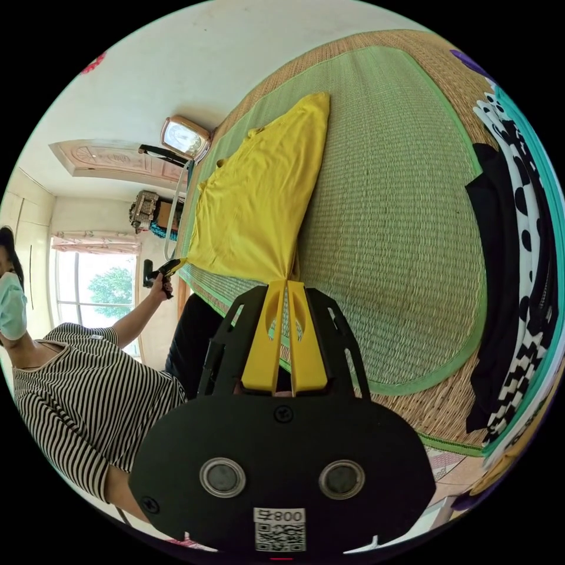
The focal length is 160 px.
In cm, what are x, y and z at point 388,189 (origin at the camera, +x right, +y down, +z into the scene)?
(11.4, -10.6, 14.2)

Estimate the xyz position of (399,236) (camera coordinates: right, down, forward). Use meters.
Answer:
(0.114, -0.048, 0.135)

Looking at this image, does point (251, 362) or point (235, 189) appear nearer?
point (251, 362)

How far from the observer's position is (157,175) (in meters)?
1.444

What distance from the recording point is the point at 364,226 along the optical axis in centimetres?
16.3

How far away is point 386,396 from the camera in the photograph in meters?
0.126

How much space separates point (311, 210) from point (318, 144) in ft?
0.394

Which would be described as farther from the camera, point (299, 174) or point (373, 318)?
point (299, 174)

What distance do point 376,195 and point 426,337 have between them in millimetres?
155

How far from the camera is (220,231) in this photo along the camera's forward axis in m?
0.436

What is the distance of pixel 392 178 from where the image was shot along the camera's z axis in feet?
0.447

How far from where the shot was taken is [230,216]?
400 mm

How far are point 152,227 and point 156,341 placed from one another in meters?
2.475

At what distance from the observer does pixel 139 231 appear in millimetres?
1987

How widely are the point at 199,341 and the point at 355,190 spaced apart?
1.851 feet

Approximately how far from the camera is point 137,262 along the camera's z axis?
234.7 centimetres

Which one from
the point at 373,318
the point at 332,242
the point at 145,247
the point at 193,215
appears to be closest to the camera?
the point at 373,318

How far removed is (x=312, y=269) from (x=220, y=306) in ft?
0.946

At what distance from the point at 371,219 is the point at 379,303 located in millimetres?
91

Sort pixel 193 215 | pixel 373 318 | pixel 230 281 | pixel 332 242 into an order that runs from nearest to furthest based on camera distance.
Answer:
1. pixel 373 318
2. pixel 332 242
3. pixel 230 281
4. pixel 193 215

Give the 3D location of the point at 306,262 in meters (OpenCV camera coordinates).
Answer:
(0.030, -0.032, 0.218)

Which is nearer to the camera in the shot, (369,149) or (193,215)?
(369,149)

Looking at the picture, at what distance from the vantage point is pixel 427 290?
11.4cm
